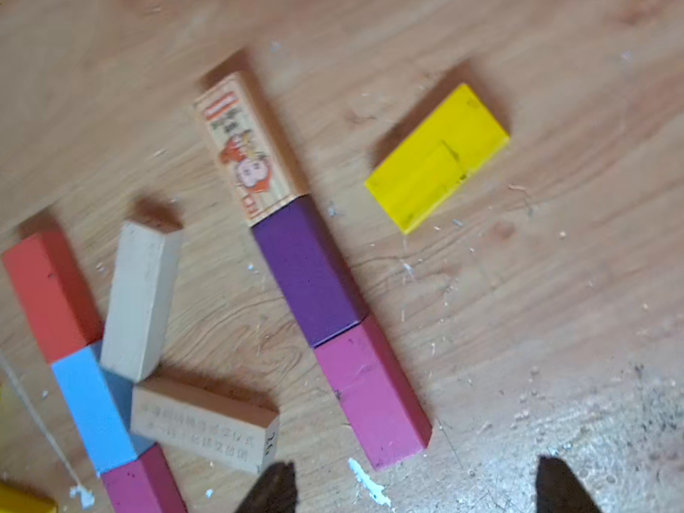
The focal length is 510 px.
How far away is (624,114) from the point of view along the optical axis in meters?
0.189

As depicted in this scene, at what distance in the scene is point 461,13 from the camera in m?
0.205

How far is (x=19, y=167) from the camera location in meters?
0.309

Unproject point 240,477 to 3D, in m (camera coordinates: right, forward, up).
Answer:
(-0.051, 0.296, -0.108)

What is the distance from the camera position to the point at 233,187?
0.808ft

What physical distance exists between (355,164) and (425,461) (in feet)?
0.453

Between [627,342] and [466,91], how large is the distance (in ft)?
0.400

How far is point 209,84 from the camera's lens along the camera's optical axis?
257mm

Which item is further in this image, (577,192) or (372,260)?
(372,260)

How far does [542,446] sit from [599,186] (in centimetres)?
11.4

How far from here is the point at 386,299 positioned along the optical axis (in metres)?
0.246

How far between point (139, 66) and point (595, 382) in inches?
10.32

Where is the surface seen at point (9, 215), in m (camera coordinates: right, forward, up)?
(-0.184, 0.318, 0.024)

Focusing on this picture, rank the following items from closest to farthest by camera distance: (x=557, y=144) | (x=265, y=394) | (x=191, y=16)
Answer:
(x=557, y=144)
(x=191, y=16)
(x=265, y=394)

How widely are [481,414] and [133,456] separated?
185 mm

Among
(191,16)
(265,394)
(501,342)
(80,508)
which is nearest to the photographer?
(501,342)

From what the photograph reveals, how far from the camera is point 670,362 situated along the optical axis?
0.664ft

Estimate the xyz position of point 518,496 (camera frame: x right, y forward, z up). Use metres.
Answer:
(0.084, 0.239, -0.104)

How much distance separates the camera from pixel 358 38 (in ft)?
0.737

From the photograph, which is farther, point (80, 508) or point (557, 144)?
point (80, 508)

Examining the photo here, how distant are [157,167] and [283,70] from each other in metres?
0.085

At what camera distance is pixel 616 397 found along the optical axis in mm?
213

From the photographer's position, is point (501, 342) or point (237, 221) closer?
point (501, 342)
